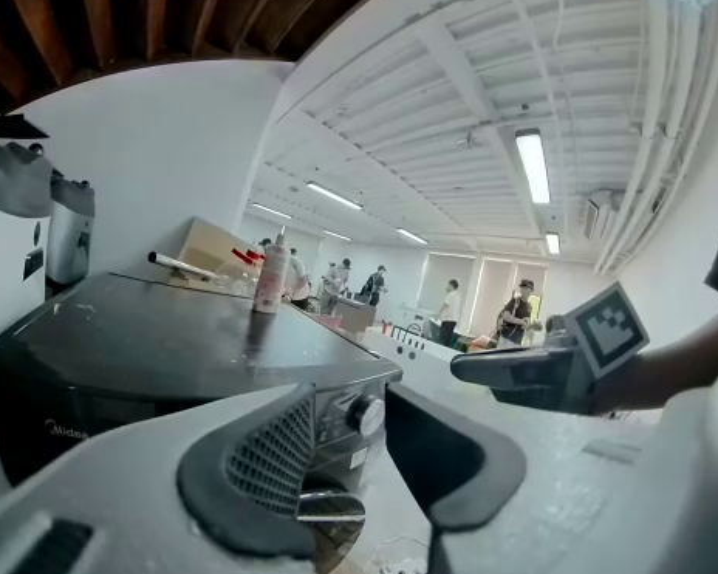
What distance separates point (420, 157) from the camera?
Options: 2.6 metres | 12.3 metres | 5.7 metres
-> 2.6 metres
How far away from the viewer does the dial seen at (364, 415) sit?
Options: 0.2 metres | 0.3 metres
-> 0.3 metres
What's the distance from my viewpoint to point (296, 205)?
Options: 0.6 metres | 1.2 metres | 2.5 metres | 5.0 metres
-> 5.0 metres
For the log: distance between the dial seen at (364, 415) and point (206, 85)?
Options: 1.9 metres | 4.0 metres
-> 1.9 metres
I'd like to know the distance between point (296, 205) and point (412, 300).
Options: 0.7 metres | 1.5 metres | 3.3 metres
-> 3.3 metres
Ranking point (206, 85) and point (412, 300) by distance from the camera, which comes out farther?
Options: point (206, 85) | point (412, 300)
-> point (412, 300)
